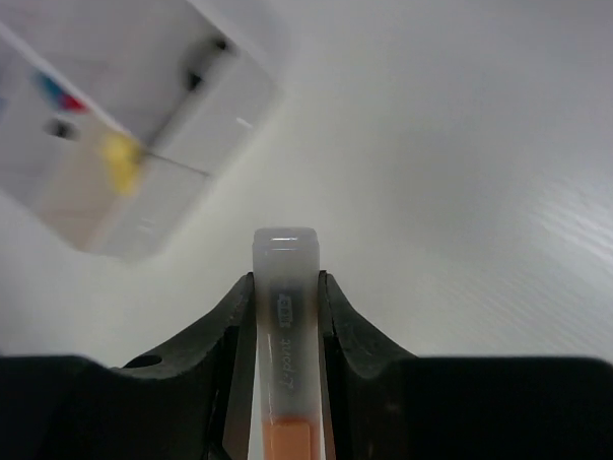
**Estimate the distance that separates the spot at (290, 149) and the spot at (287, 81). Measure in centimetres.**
5.5

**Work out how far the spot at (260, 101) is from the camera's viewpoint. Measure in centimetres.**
29.4

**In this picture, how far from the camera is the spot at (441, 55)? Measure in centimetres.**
27.1

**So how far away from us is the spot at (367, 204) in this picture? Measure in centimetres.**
28.2

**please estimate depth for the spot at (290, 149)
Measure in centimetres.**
31.0

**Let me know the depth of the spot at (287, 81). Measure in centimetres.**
31.6

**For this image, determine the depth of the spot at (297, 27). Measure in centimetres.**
31.7

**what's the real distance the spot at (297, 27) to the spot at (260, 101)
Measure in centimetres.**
7.5

